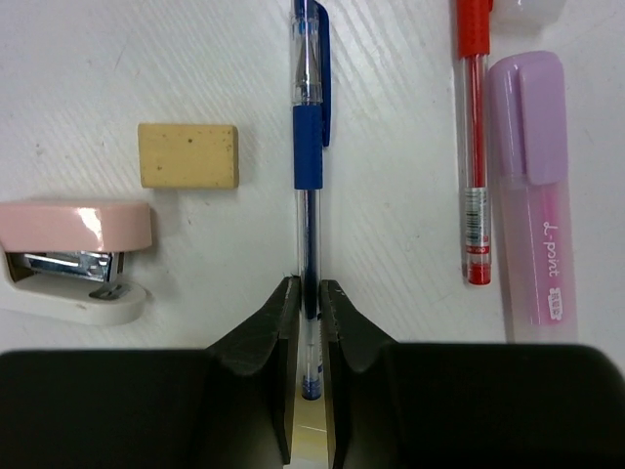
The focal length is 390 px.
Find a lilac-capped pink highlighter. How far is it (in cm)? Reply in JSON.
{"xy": [532, 195], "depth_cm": 13.6}
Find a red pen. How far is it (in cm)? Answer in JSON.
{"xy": [474, 147], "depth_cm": 14.0}
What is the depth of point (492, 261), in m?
0.152
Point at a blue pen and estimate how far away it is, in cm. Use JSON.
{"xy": [310, 147], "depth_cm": 13.3}
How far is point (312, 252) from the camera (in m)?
0.143
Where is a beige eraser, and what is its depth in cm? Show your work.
Position in the image: (187, 155)
Opposite edges: (139, 156), (237, 156)
Apparent size = 237 - 139 = 98 px
Real size ≈ 3.3 cm
Distance = focal length × real size / apparent size = 390 × 3.3 / 98 = 13.1 cm
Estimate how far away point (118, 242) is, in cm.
12.4
